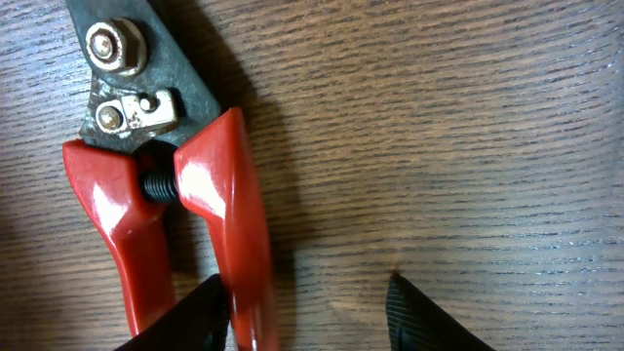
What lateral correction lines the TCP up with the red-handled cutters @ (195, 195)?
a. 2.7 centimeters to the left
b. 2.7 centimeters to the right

a.

